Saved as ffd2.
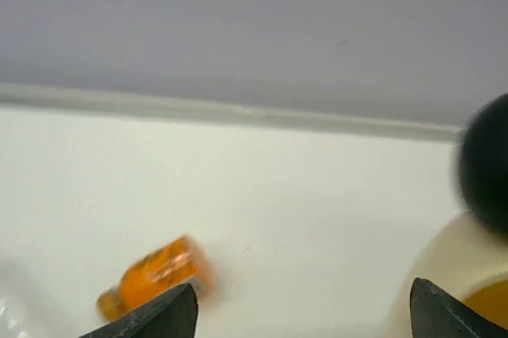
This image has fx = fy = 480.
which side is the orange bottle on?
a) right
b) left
b

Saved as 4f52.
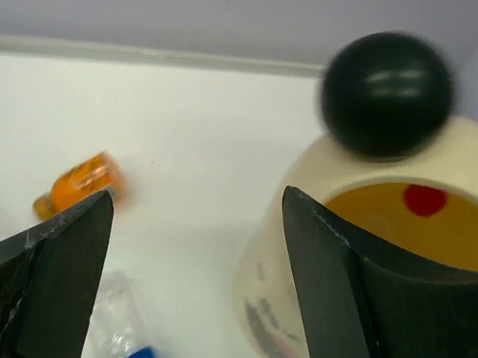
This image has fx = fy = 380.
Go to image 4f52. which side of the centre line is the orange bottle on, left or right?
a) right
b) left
b

